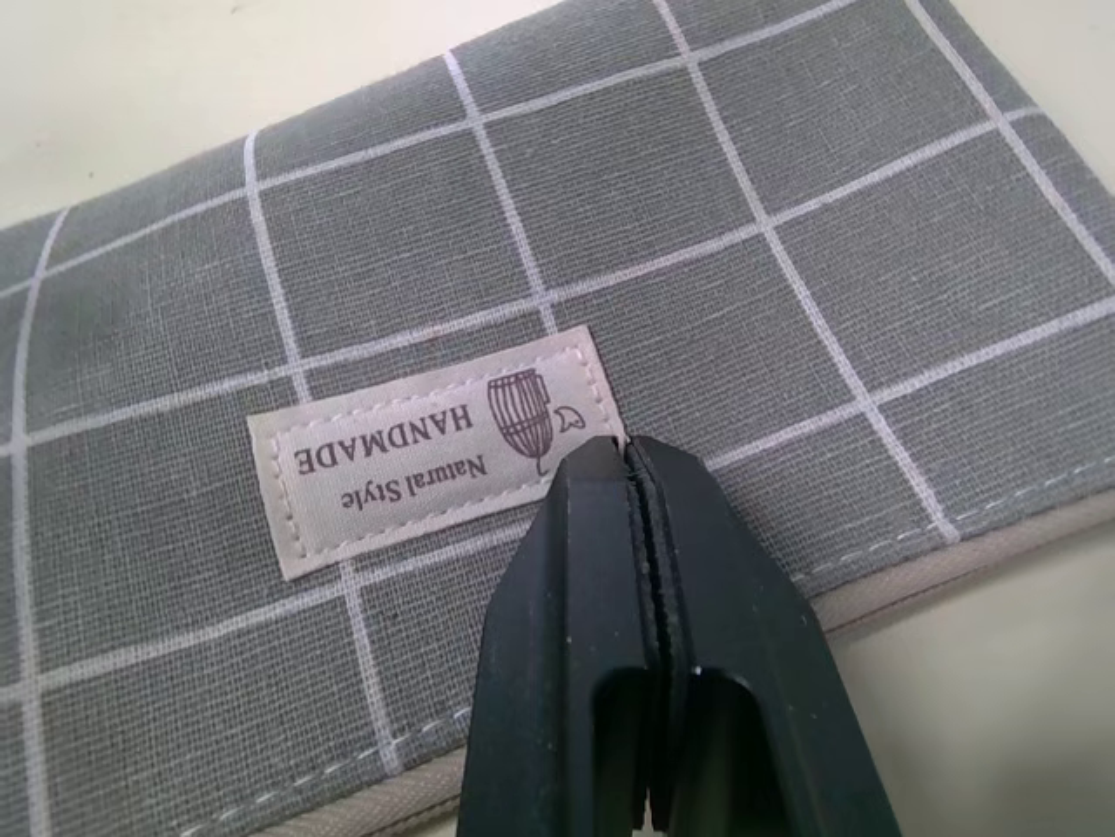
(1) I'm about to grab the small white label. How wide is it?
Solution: Close to 0.025 m.
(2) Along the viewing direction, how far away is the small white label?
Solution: 0.105 m or so.
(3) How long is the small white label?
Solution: That's around 0.055 m.
